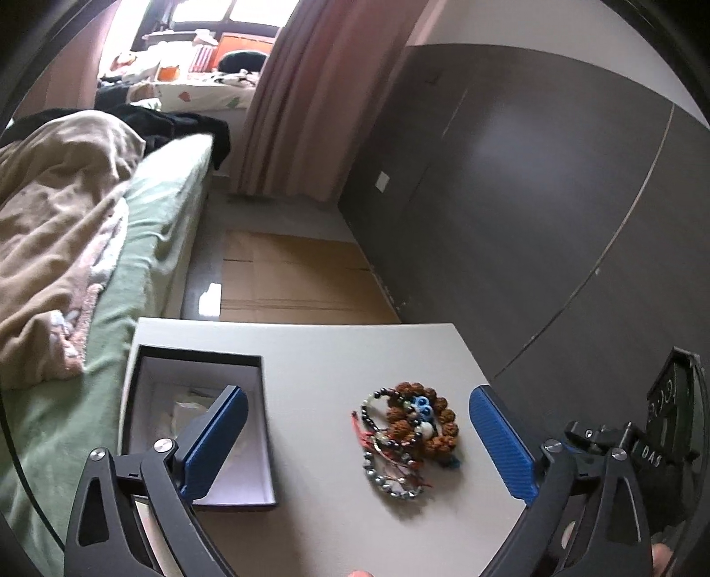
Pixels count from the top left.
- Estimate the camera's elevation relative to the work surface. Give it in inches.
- The camera is at 9.2 inches.
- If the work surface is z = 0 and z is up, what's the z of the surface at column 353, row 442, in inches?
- It's 0.0 inches up.
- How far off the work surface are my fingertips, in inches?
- The tips are 4.9 inches up.
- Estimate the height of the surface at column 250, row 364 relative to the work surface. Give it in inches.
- It's 2.0 inches up.
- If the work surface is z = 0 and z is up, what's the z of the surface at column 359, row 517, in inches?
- It's 0.0 inches up.
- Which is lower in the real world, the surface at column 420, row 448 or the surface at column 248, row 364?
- It's the surface at column 420, row 448.
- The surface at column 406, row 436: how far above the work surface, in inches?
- Its height is 0.8 inches.
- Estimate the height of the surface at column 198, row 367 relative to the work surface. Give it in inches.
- Its height is 1.6 inches.
